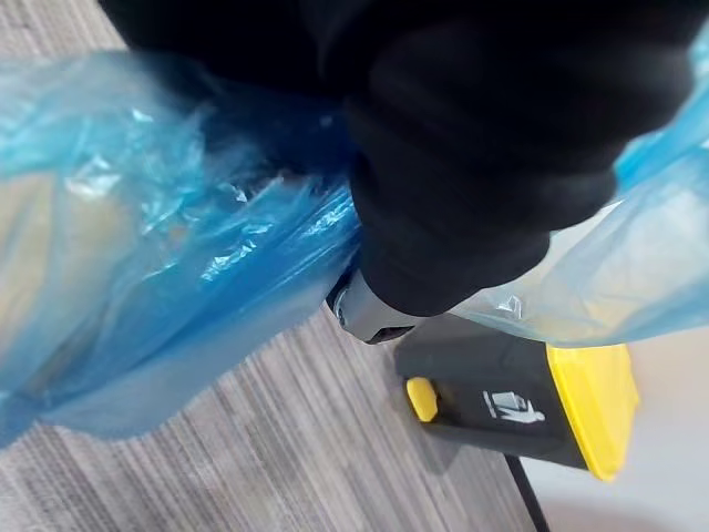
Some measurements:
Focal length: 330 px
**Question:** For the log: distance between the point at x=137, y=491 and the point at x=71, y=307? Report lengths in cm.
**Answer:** About 55.0 cm apart.

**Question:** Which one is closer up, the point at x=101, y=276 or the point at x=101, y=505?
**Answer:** The point at x=101, y=276 is closer to the camera.

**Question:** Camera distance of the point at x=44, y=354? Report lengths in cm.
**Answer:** That's 9.9 cm.

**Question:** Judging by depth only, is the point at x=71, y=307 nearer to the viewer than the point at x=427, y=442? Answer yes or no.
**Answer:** Yes.

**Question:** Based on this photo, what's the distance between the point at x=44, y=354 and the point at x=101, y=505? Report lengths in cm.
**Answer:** I'd say 53.3 cm.

